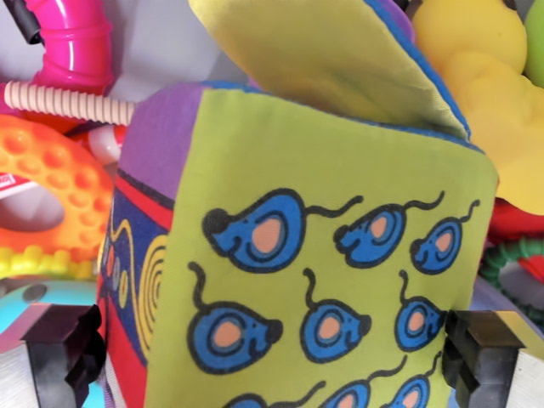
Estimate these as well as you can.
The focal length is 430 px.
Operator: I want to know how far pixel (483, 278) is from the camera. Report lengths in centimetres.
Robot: Close to 21.4 cm.
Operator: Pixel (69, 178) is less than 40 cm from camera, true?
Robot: Yes.
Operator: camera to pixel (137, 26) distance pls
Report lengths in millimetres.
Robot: Pixel (137, 26) sits about 195 mm away.
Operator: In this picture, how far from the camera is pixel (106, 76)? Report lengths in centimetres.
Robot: About 18.4 cm.
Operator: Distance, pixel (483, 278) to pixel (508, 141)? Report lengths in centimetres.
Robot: About 9.0 cm, straight-line.
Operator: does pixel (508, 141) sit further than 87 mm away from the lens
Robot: Yes.
